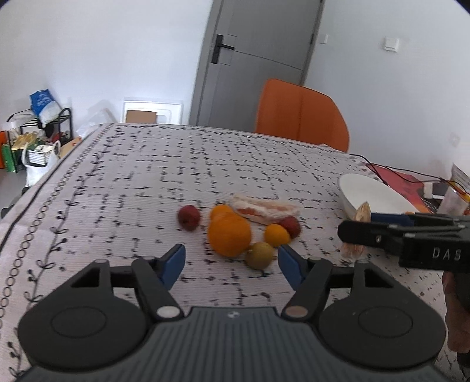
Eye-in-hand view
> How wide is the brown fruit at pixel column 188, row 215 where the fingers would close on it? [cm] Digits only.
2.3
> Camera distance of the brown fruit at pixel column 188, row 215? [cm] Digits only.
20.4
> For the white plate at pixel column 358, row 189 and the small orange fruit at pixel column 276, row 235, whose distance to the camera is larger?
white plate
